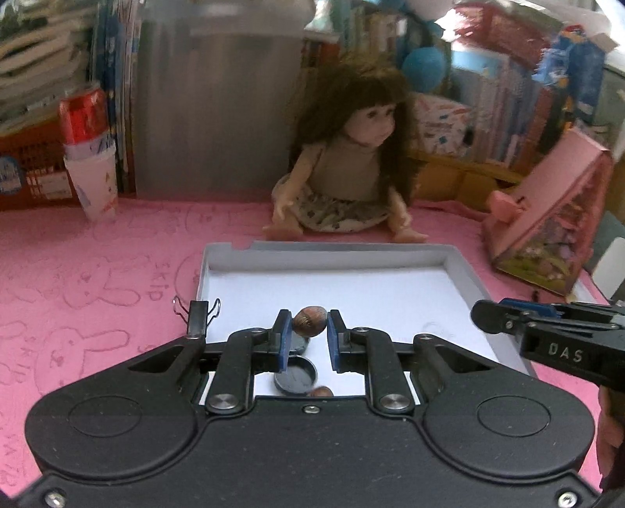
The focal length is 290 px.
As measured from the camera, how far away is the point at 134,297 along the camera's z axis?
24.5 centimetres

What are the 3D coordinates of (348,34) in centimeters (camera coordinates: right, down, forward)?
(5.4, -31.3, 34.7)

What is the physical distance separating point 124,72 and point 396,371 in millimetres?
423

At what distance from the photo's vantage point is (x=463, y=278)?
12.73 inches

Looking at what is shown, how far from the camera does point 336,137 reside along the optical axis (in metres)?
0.332

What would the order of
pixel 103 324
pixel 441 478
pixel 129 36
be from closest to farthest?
pixel 441 478, pixel 103 324, pixel 129 36

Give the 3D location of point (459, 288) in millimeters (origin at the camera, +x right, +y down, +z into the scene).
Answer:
(183, 52, 327)

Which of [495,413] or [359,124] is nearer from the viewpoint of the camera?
[495,413]

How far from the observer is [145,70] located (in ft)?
0.945

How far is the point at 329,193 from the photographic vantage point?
374mm

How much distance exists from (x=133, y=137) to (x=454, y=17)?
0.622 meters

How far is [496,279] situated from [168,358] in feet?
1.375

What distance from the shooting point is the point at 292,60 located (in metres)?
0.331

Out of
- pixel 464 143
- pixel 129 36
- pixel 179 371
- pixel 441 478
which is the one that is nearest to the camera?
pixel 441 478

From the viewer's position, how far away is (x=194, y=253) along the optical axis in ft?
1.014

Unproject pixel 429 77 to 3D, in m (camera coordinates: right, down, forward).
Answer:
(0.182, -0.262, 0.371)

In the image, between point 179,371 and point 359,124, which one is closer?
point 179,371

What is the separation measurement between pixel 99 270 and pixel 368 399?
31.6cm

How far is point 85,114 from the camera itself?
0.746 feet

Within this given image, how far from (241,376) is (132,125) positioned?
1.287 ft

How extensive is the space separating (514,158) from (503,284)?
0.348 meters

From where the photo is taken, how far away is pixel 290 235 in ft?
1.133

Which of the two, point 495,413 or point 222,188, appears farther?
point 222,188
